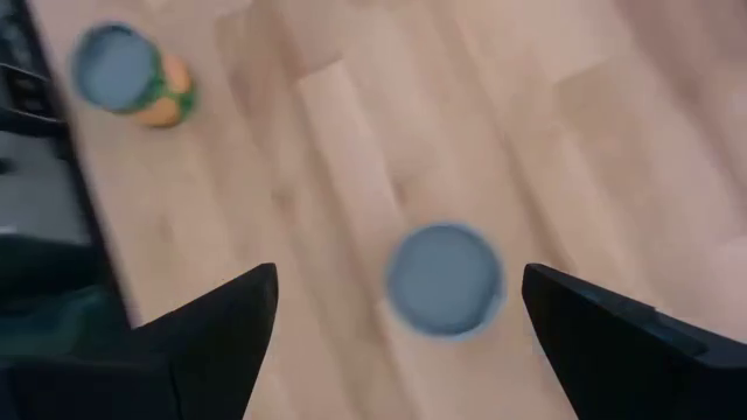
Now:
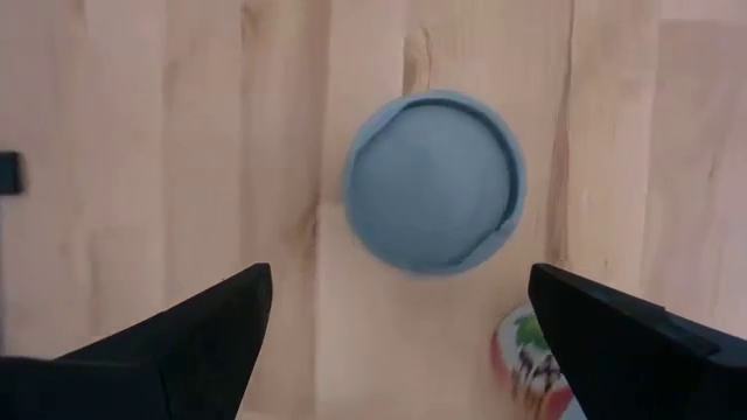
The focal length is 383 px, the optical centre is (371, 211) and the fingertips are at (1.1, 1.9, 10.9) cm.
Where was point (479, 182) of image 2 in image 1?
[473, 265]
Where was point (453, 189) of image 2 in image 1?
[459, 276]
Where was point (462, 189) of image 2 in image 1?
[465, 273]
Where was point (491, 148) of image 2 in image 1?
[472, 246]
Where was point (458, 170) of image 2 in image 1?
[457, 264]
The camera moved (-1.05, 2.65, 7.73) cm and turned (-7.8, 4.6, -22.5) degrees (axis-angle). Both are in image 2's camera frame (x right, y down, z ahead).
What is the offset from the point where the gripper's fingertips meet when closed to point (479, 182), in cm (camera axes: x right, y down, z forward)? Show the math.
Same point in image 1: (473, 265)
Lens distortion: small
Corrected for the turn = (473, 265) rotated by (7.8, -4.6, 22.5) degrees = (423, 241)
Parallax in y = 241 − 182 = 59 px
Pixels from centre = 241 − 211 = 30 px
Depth = (focal length × move down − pixels from centre × move ahead) / parallax = (383 × 2.65 − 30 × 7.73) / 59 = (1014.95 − 231.9) / 59 = 783.05 / 59 = 13.3 cm
Right of the camera = (x − centre x) × depth / focal length = (479 − 371) × 13.3 / 383 = 3.8 cm
Down from the camera = (y − centre y) × depth / focal length = (182 − 211) × 13.3 / 383 = -1.0 cm
From the fingertips = (right, down, depth) − fingertips = (3.8, -1.0, 13.3) − (1.1, 1.9, 10.9) = (2.7, -2.9, 2.4) cm
Would the fingertips close on that exact spot? no
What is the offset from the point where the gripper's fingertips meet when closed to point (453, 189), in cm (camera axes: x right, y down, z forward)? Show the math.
Same point in image 1: (459, 276)
Lens distortion: small
Corrected for the turn = (459, 276) rotated by (7.8, -4.6, 22.5) degrees = (406, 246)
Parallax in y = 246 − 189 = 57 px
Pixels from centre = 246 − 211 = 35 px
Depth = (focal length × move down − pixels from centre × move ahead) / parallax = (383 × 2.65 − 35 × 7.73) / 57 = (1014.95 − 270.55) / 57 = 744.4 / 57 = 13.1 cm
Right of the camera = (x − centre x) × depth / focal length = (453 − 371) × 13.1 / 383 = 2.8 cm
Down from the camera = (y − centre y) × depth / focal length = (189 − 211) × 13.1 / 383 = -0.8 cm
From the fingertips = (right, down, depth) − fingertips = (2.8, -0.8, 13.1) − (1.1, 1.9, 10.9) = (1.7, -2.7, 2.2) cm
Would the fingertips close on that exact spot? no
